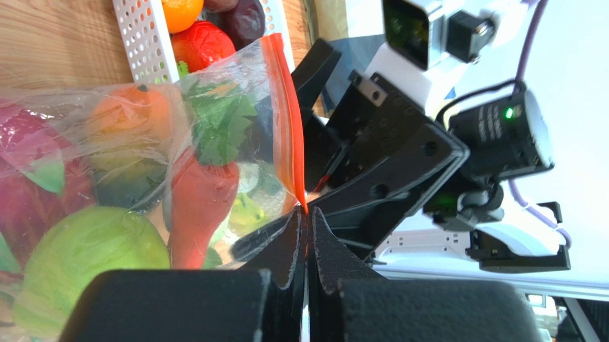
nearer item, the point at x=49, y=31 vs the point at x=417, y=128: point at x=417, y=128
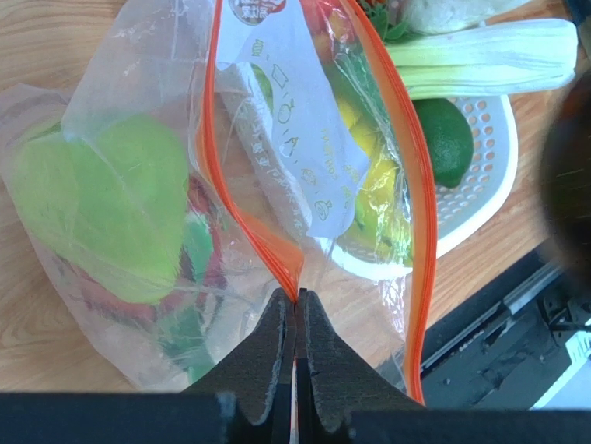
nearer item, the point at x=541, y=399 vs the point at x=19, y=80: point at x=19, y=80
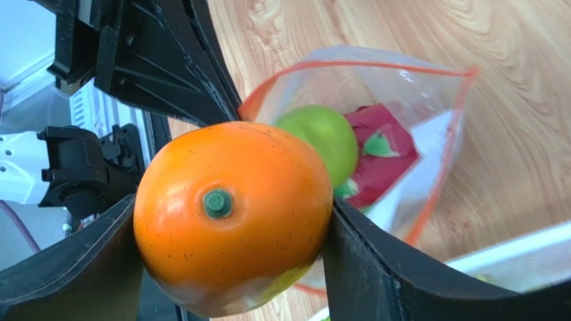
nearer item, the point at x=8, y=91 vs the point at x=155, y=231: point at x=155, y=231
